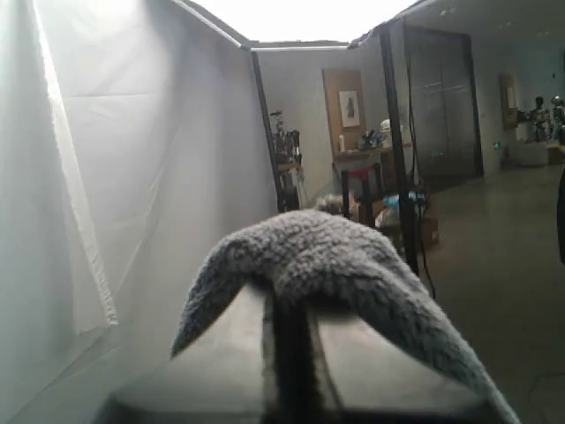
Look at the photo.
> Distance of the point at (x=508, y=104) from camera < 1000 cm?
yes
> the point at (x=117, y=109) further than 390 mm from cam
yes
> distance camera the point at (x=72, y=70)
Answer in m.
0.819 m
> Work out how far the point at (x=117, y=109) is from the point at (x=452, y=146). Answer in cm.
506.3 cm
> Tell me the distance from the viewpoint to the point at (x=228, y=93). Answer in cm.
105.4 cm
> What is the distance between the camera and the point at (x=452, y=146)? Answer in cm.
530.9 cm
